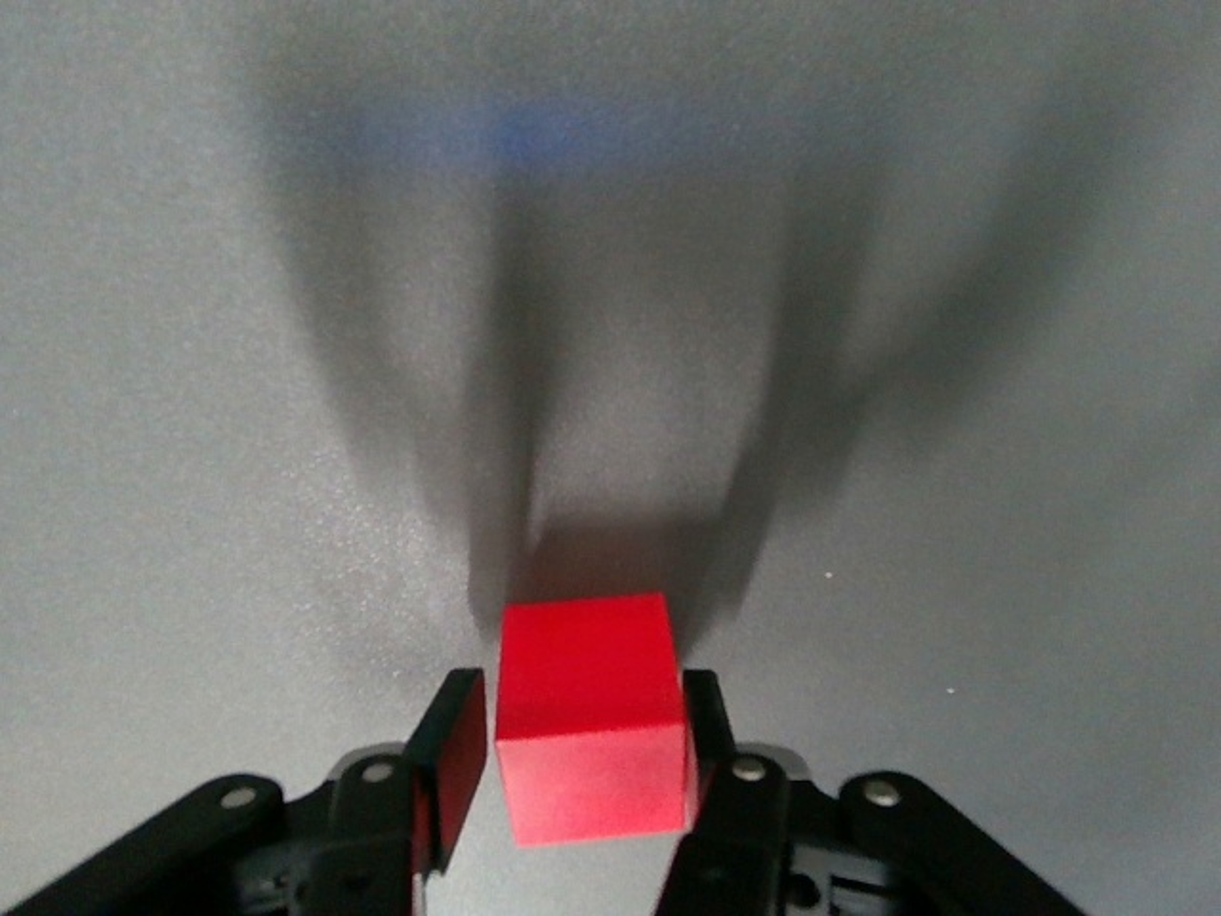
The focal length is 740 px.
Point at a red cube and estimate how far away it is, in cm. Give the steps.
Position in the image: (592, 714)
Endpoints: (579, 600), (603, 836)
Span in the image = sqrt((603 - 579)**2 + (836 - 600)**2) = 237 px
Actual span ~ 4.6 cm
Distance = focal length * actual span / span in the image = 740 * 4.6 / 237 = 14.4 cm
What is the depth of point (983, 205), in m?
0.121
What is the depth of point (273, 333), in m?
0.125
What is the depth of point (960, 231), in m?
0.123
